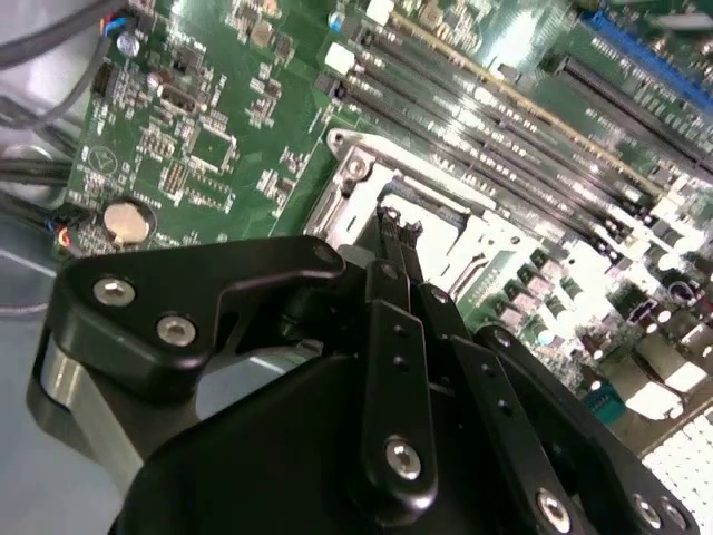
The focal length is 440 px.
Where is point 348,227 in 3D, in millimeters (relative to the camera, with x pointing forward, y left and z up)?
(196, 3, 16)

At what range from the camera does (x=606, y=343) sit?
0.765 feet

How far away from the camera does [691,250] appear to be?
0.21 m

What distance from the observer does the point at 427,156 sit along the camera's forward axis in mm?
186

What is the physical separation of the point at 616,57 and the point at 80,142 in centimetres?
22.1

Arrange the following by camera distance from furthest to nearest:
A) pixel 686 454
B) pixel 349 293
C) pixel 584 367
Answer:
1. pixel 584 367
2. pixel 686 454
3. pixel 349 293

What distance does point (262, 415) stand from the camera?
0.07 metres

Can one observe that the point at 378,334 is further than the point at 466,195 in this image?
No

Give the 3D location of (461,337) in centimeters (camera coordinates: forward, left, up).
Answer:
(11.2, -2.7, -1.9)

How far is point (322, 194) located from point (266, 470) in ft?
0.47

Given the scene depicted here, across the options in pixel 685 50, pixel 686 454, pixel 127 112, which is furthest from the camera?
pixel 686 454

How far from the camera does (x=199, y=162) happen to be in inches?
7.48

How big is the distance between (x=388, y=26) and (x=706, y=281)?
191mm

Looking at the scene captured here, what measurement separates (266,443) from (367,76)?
14.4 cm

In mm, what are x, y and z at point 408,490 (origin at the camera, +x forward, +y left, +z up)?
(60, -7, -31)

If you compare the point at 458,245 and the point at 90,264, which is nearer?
the point at 90,264

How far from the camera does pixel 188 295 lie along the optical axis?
3.15 inches

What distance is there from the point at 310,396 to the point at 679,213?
0.20 metres

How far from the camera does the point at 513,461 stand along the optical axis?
0.07 metres

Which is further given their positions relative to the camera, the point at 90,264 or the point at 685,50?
the point at 685,50

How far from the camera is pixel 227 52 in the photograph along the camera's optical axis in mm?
170

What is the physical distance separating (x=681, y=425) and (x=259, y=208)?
0.752 feet

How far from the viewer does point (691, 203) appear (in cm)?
19.8
